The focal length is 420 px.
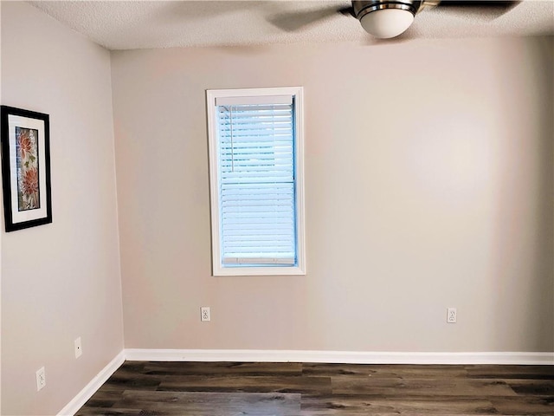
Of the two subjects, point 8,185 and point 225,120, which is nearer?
point 8,185

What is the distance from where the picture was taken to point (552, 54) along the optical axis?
2.98 metres

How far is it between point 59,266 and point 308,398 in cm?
175

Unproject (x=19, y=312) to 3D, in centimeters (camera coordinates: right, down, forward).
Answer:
(-131, 53, 216)

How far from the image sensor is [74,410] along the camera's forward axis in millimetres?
2641

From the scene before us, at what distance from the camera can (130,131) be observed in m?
3.20

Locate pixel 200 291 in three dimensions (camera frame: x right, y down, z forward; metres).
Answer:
(-0.59, 0.65, 3.28)

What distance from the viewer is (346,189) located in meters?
3.12

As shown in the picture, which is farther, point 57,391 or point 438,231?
point 438,231

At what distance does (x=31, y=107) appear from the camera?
7.48ft

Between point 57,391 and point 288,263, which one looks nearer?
point 57,391

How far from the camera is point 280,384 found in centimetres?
293

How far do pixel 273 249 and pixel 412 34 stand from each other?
182 centimetres

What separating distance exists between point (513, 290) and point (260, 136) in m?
2.19

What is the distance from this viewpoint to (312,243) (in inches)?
125

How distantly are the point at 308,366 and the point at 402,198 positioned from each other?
1431 millimetres

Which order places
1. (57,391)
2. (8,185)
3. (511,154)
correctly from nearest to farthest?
(8,185), (57,391), (511,154)

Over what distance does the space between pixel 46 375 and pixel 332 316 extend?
1.92m

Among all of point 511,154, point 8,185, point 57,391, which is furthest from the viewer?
point 511,154

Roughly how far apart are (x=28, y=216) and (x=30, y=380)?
34.4 inches

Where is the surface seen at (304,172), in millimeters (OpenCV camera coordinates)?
(201, -258, 3119)

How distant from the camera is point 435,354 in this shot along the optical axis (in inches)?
125

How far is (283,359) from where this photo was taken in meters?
3.26
